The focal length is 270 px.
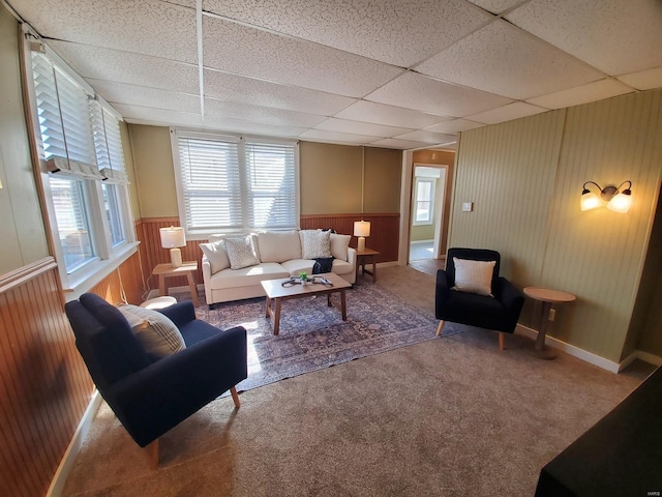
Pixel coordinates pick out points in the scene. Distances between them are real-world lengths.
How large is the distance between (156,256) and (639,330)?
547 centimetres

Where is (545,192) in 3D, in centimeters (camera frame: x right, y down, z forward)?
(211, -55, 262)

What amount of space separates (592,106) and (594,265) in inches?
53.8

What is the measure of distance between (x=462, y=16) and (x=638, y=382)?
2.94 m

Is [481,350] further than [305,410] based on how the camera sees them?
Yes

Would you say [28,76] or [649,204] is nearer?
[28,76]

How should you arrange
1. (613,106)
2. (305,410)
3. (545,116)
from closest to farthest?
1. (305,410)
2. (613,106)
3. (545,116)

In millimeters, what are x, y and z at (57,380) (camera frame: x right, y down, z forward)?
(-1489, 718, 1452)

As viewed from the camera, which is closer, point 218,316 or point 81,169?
point 81,169

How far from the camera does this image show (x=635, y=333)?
235 centimetres

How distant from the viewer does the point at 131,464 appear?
1.45m

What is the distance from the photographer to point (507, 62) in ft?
5.39

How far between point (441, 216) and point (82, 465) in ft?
20.2

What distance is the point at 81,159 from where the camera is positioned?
202cm

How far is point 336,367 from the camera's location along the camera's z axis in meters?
2.26

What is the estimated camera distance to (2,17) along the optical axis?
125cm

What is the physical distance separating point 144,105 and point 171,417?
2844 millimetres

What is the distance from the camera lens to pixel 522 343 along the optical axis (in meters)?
2.68

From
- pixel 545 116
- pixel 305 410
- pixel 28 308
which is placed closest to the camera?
pixel 28 308

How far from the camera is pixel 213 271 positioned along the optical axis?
342 cm

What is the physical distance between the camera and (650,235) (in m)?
2.05

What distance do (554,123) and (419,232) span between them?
5.49 meters

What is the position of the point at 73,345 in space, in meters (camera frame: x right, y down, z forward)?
(-1.64, 0.62, 1.70)
